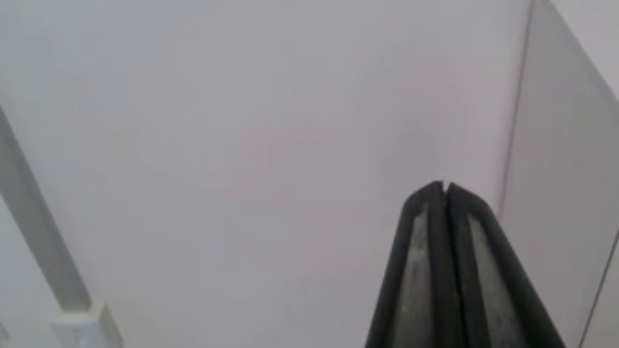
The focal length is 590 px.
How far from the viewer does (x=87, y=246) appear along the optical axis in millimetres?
746

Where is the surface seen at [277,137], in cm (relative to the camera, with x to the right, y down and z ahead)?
(-3.1, -3.7, 63.5)

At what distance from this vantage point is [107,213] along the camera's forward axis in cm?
71.3

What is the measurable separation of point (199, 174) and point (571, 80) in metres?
0.403

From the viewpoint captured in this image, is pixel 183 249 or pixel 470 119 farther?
pixel 183 249

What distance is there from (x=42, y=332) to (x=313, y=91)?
1.763ft

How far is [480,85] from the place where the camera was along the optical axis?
579 millimetres

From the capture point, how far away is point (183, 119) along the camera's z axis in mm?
630

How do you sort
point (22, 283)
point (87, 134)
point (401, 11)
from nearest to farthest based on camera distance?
point (401, 11), point (87, 134), point (22, 283)

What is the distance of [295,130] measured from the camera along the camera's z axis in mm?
629

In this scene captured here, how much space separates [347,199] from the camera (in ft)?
2.217

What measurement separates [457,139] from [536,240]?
14.7cm

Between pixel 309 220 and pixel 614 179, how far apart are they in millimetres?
409

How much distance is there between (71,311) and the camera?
0.797m

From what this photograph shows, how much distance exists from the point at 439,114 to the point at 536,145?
118mm

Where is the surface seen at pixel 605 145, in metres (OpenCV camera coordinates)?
(0.182, -0.019, 0.348)

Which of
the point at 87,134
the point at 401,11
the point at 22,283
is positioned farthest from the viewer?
the point at 22,283

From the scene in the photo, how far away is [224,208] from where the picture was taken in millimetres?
695

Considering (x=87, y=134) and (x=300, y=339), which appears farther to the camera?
(x=300, y=339)

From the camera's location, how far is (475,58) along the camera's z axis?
563 millimetres

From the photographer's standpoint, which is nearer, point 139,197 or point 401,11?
point 401,11

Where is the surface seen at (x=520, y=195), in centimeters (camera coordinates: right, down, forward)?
(20.9, 2.0, 56.8)

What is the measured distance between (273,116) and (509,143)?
24.8cm
